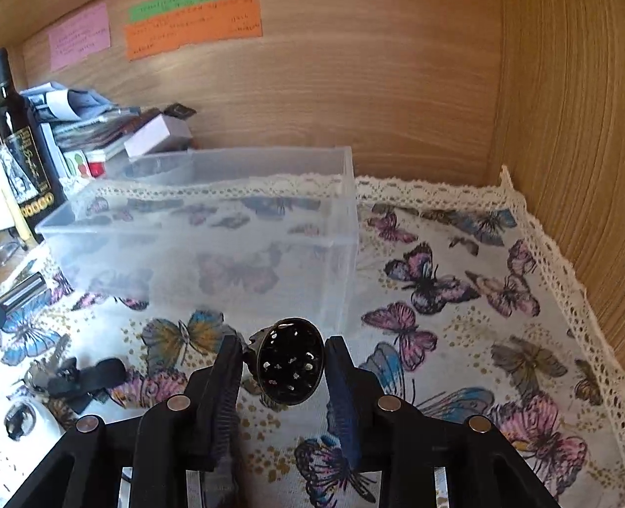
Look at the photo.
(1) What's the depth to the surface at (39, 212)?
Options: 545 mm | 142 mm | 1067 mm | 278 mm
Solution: 278 mm
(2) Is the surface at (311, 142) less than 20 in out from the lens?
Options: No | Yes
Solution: Yes
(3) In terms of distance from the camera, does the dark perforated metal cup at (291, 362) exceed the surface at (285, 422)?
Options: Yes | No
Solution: No
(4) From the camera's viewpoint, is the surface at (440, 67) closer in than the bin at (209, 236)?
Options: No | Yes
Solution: No
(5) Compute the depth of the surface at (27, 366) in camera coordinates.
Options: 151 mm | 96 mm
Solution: 151 mm
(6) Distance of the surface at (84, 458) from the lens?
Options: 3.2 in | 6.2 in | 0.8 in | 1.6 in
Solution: 1.6 in
